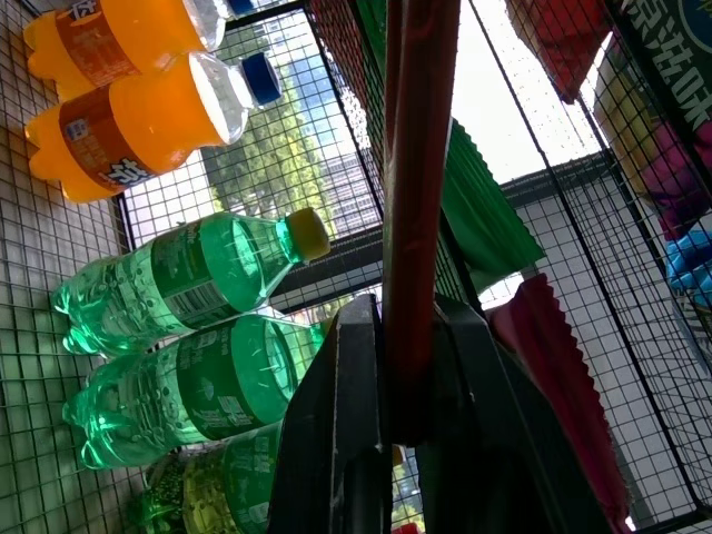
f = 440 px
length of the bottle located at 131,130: 16.1cm
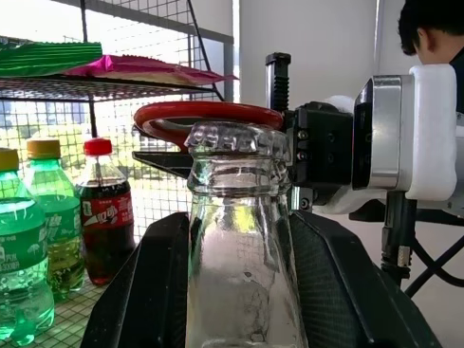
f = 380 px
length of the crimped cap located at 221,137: 2.6cm
